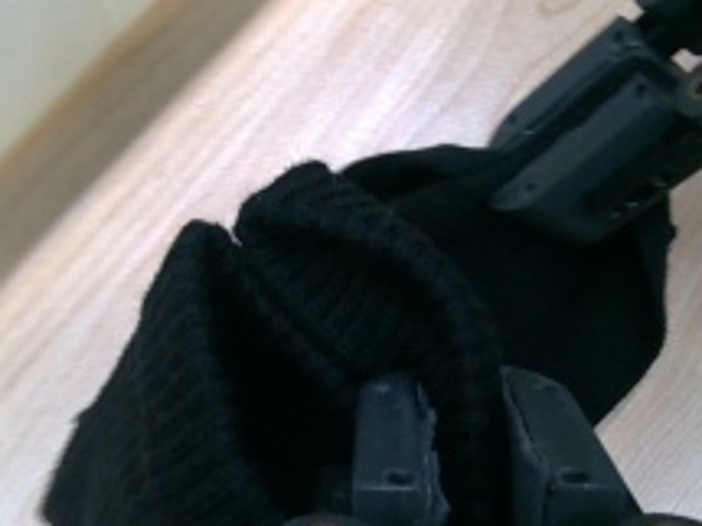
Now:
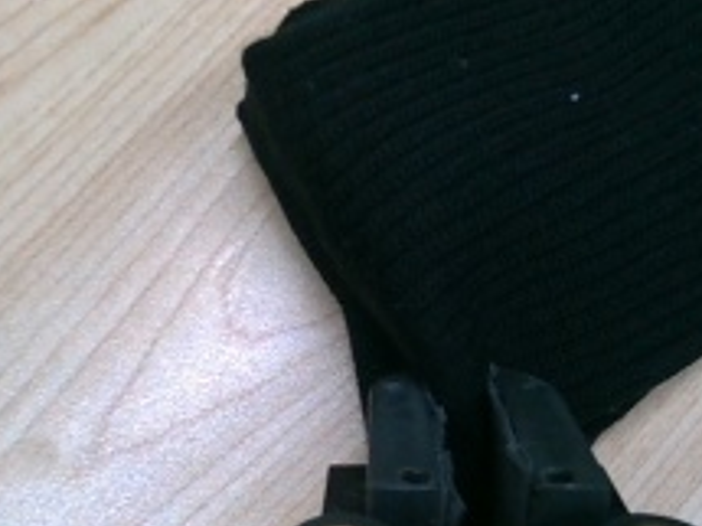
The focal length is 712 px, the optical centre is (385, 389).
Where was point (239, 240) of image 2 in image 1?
out of view
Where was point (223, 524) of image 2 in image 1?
out of view
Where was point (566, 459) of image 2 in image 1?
on the gripper
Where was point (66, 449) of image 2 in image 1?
out of view
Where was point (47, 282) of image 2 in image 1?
out of view
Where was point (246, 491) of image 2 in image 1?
out of view
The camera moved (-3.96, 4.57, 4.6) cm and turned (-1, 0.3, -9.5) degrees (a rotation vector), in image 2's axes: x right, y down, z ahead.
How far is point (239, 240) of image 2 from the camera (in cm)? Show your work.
In image 1: out of view, so can't triangulate
Depth by eye ≈ 12.0 cm
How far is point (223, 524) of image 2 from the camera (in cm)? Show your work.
In image 1: out of view, so can't triangulate
Depth by eye ≈ 11.1 cm
